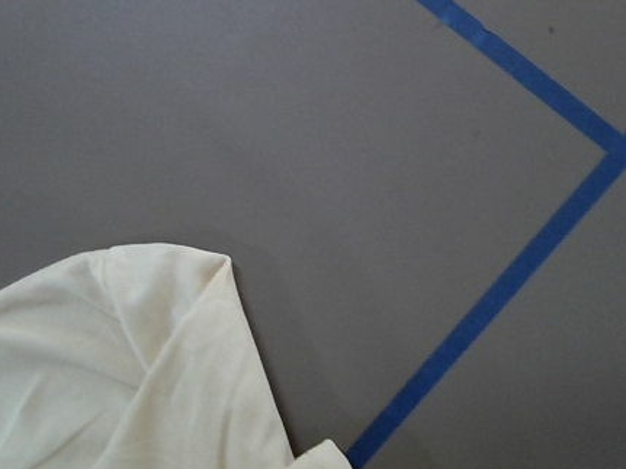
Q1. In three-dimensional space, how far apart are the point at (456, 122) and the point at (387, 73)? Round it.
A1. Straight line: 4 cm.

Q2. how far the point at (266, 340) from the point at (106, 449)
Round it.
A2. That's roughly 9 cm.

Q3. Report the depth value at the point at (266, 340). Round it.
A3. 31 cm from the camera.

Q4. Guess how far the point at (456, 122) is from the lens. Round it.
A4. Close to 30 cm.

Q5. The point at (429, 366) is how far from the camera? Round it.
A5. Roughly 31 cm from the viewpoint.

Q6. depth from camera for the point at (387, 73)
Round it.
A6. Depth: 30 cm.

